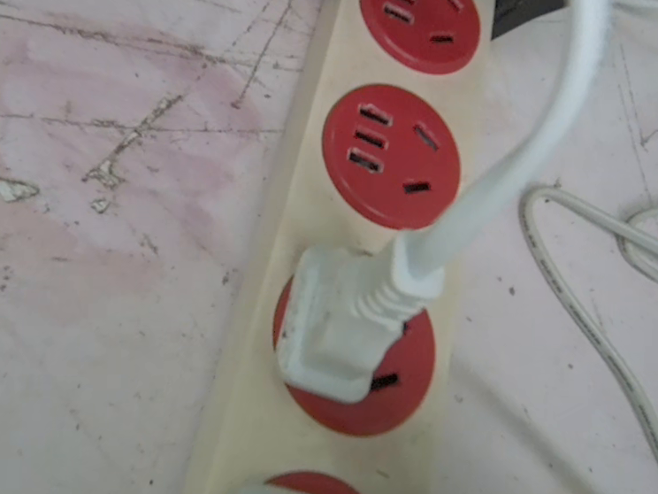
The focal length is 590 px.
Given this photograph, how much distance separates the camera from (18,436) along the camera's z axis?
130mm

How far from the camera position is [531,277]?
0.664 feet

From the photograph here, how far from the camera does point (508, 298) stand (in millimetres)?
196

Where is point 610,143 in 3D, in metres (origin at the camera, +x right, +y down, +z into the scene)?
(0.104, -0.037, 0.235)

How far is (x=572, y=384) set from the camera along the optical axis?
198mm

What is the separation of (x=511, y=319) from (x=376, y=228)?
0.08 metres

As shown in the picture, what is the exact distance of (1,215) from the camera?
0.457ft

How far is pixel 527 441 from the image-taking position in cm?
18.6

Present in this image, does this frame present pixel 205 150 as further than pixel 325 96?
Yes

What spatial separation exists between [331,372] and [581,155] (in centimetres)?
15.1

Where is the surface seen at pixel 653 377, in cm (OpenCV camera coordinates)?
(10.6, 4.0, 21.2)

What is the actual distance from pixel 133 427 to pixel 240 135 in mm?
80

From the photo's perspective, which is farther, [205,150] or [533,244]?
[533,244]

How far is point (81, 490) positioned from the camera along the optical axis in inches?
5.23

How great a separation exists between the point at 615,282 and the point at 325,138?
0.429ft

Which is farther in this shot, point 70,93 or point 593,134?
point 593,134

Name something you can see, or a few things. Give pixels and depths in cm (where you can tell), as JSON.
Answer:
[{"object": "cream power strip", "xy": [356, 237], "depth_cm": 13.6}, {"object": "white plug", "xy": [332, 330]}]

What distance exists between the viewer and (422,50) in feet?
0.51
